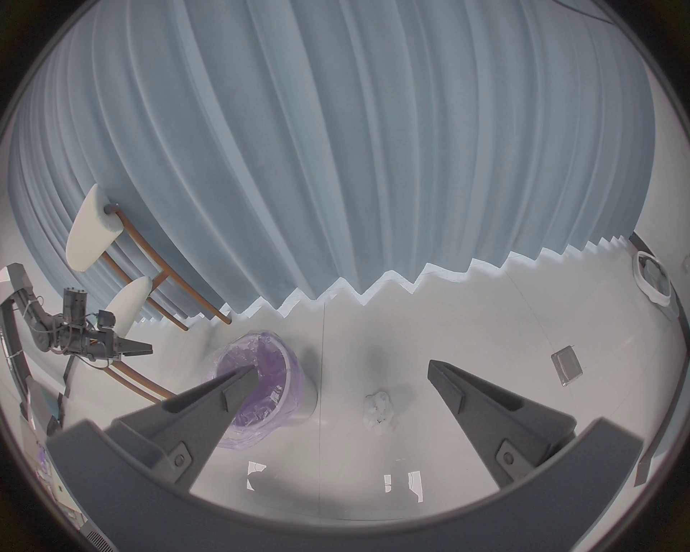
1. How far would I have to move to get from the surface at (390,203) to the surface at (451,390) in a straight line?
56.4 cm
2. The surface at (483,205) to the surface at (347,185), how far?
40.5 cm
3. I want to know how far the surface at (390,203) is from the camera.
55.1 cm
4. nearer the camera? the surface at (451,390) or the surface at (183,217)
the surface at (451,390)
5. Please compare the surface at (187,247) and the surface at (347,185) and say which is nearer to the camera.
the surface at (347,185)
